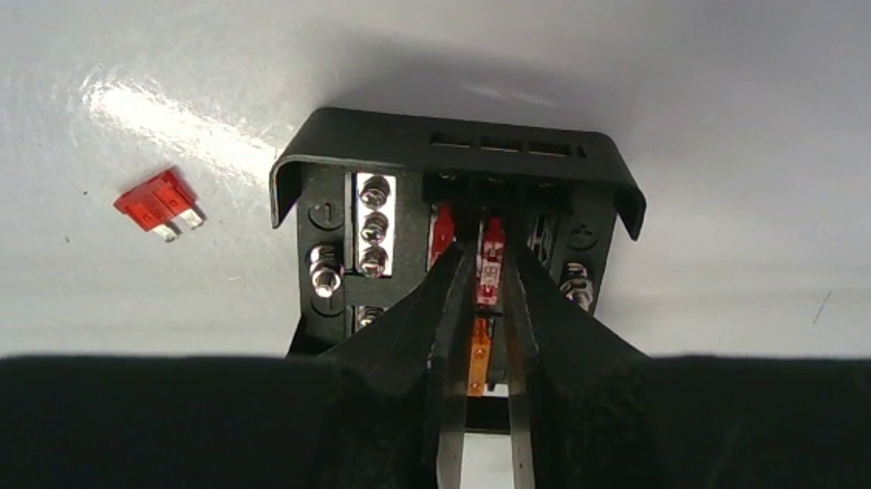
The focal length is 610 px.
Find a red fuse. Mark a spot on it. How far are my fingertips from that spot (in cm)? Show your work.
Where the fingertips would meet: pixel (476, 257), depth ≈ 14.9 cm
Red fuse: pixel (163, 198), depth ≈ 17.3 cm
Ahead = object depth − fingertip depth = 17.3 − 14.9 = 2.4 cm
Right of the fingertips ≈ -9.1 cm
Down from the fingertips ≈ -1.4 cm
Straight-line distance = √(ahead² + right² + down²) = √(2.4² + (-9.1)² + (-1.4)²) = 9.5 cm
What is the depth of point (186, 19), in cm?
15.3
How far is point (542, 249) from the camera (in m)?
0.16
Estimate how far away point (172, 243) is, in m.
0.18
